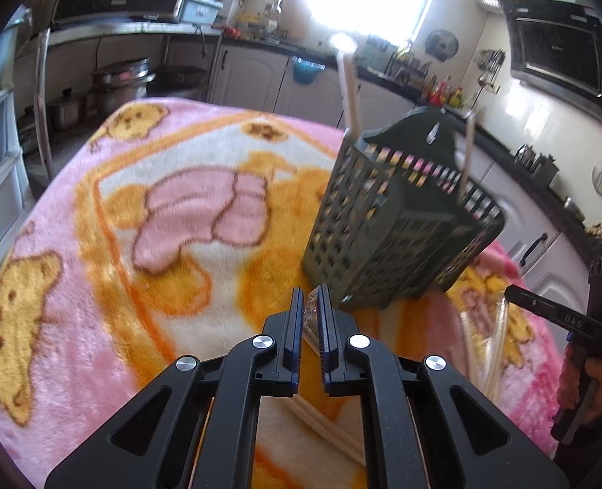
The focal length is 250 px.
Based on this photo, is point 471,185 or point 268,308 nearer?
point 268,308

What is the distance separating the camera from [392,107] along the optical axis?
4.142 ft

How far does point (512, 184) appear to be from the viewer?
0.56m

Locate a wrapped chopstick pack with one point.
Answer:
(311, 302)

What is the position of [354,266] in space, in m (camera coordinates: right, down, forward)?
(0.033, 0.014, 0.151)

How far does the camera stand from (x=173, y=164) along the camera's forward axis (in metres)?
0.27

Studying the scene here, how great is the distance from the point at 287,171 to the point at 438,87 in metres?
1.71

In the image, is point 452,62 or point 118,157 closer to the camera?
point 118,157

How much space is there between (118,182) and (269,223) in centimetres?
18.9

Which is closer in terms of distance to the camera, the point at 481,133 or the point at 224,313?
the point at 224,313

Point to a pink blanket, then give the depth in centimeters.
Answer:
(108,302), 13.5 centimeters

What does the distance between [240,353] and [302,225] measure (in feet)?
0.64

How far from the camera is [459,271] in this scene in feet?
0.76

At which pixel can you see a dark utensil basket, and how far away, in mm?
[386,230], 123 mm

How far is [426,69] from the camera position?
1389 mm

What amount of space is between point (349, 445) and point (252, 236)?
0.19 metres

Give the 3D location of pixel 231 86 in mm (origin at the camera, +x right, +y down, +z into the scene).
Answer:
(-424, -954, 1216)

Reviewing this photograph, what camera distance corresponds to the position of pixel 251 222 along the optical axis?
23.9cm

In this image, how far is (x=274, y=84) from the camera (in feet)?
3.97

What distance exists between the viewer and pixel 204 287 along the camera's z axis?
17.4cm
